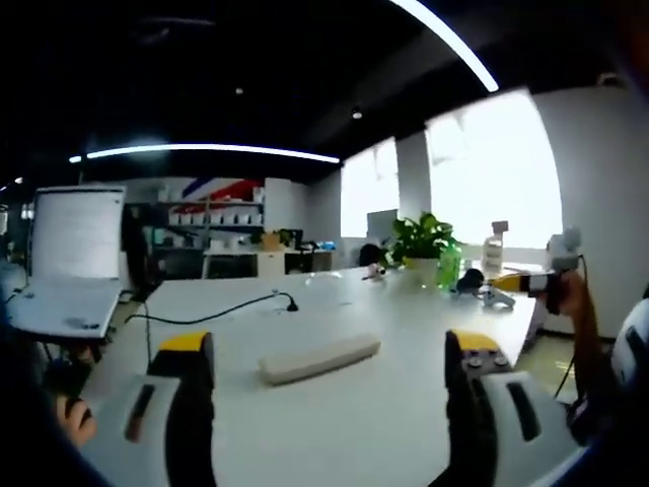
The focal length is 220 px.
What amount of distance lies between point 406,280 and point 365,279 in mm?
219

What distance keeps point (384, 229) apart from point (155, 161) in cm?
518.6

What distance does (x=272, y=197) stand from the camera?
16.370 ft

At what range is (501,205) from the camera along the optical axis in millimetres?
1708

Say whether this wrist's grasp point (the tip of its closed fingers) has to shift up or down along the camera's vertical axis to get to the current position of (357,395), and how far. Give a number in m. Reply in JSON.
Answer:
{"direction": "down", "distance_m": 0.182}

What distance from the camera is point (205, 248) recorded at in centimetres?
413.8

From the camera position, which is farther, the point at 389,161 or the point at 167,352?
the point at 389,161

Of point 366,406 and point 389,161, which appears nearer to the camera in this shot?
point 366,406

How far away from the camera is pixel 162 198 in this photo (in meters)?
3.652

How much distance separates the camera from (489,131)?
5.538 ft

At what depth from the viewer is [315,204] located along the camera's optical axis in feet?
17.481

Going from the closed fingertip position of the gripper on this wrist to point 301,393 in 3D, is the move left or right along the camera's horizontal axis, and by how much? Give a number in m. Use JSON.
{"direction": "left", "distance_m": 0.042}

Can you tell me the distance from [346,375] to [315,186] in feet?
17.321

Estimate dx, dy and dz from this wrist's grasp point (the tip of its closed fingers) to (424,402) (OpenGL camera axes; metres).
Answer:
(0.137, -0.183, -0.092)

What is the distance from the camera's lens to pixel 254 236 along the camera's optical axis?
11.053 feet

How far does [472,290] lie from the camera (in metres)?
0.685

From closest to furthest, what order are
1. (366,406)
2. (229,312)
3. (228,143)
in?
(366,406)
(229,312)
(228,143)

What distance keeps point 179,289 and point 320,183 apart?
470.5 centimetres

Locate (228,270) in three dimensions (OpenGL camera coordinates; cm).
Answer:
(-200.4, -60.1, -379.7)

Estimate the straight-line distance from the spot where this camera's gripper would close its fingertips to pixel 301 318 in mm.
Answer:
492

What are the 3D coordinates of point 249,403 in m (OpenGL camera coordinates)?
(-0.116, -0.234, -0.220)

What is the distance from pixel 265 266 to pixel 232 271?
1484 mm

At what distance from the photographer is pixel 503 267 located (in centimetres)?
124.3

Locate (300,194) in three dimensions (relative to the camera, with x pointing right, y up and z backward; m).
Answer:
(-0.777, 1.170, -5.354)

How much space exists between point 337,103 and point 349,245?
200.8cm

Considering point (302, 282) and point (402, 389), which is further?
point (302, 282)

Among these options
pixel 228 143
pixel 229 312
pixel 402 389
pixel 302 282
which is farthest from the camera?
pixel 228 143
